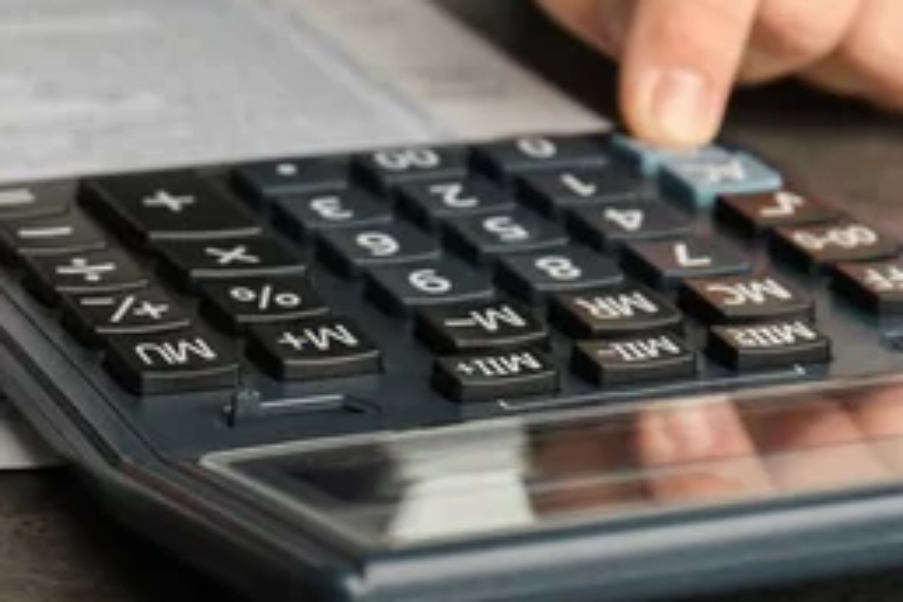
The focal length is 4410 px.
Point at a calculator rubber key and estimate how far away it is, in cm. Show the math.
Position in the image: (166, 208)
Edge pixels: (85, 194), (257, 222)
Size in the image = sqrt((257 - 85)^2 + (222 - 194)^2) = 174 px
True size: about 2.4 cm
Depth = focal length * true size / size in the image = 4410 * 2.4 / 174 = 60.8 cm
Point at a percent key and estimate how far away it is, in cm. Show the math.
Position in the image: (260, 299)
Edge pixels: (204, 299), (323, 299)
Size in the image = 323 - 204 = 119 px
True size: about 1.5 cm
Depth = focal length * true size / size in the image = 4410 * 1.5 / 119 = 55.6 cm
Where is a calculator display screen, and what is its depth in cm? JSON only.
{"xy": [754, 449], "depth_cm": 52.3}
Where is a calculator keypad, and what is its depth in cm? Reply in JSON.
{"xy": [460, 274], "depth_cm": 58.4}
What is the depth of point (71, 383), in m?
0.552
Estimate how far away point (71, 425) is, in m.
0.543
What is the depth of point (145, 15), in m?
0.772
